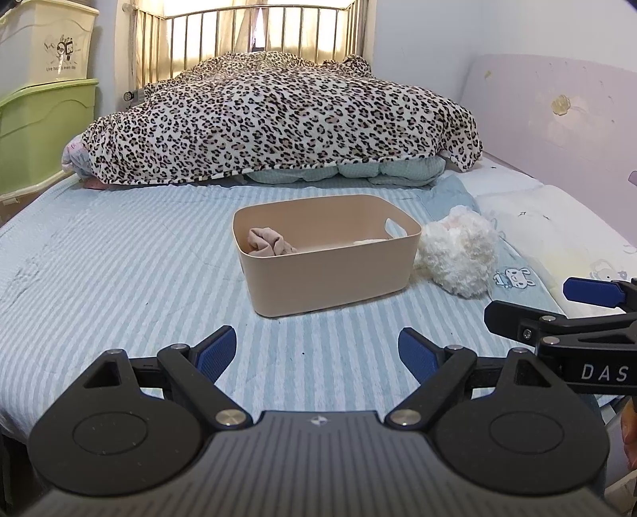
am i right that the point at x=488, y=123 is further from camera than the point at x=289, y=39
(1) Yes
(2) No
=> (2)
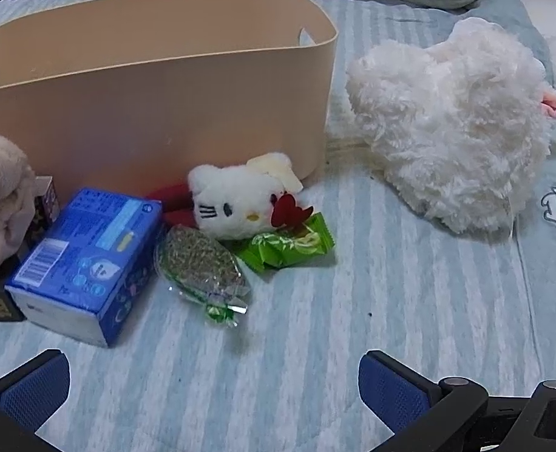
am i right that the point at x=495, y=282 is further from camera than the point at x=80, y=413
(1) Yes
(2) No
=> (1)
